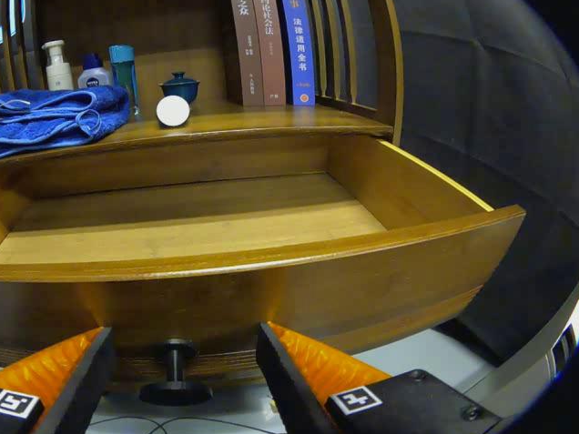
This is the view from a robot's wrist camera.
### Could you check if the dark blue lidded cup located at x=179, y=86 is closer to the camera than 0.62 metres?
A. No B. Yes
B

### How far back from the lens is the wooden drawer located at x=187, y=277?
A. 0.113 metres B. 0.247 metres C. 0.538 metres
A

### How far is the small blue-capped bottle located at x=94, y=72 from where the picture was taken?
A. 0.611 metres B. 0.210 metres C. 0.358 metres
C

### How far back from the lens is the folded blue towel located at x=48, y=120?
A. 0.315 metres B. 0.213 metres
B

### Camera-to-white pump bottle located at x=57, y=66 range?
A. 0.214 metres B. 0.312 metres
B

